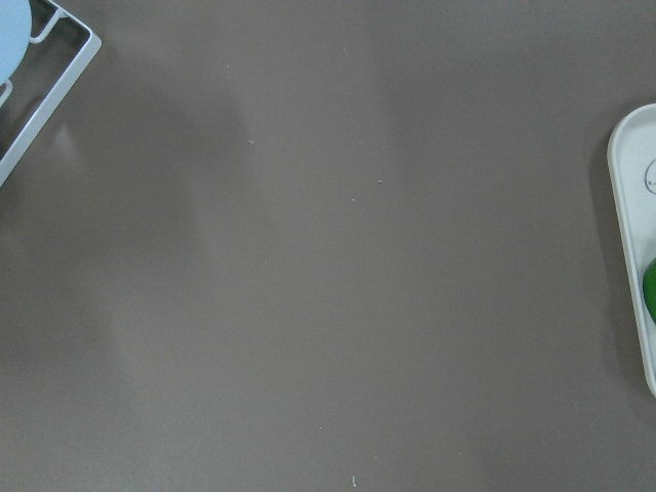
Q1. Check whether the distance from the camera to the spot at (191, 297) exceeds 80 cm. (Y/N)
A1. N

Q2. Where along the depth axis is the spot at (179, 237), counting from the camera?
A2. 31.8 cm

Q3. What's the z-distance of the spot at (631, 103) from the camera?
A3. 33.6 cm

